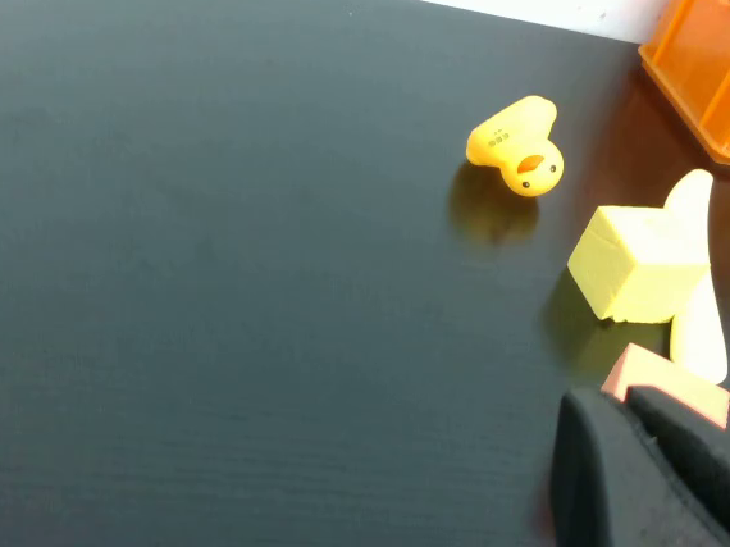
Hey, how wide's the yellow toy duck located at (509,142)? Answer in inches.
Answer: 1.7 inches
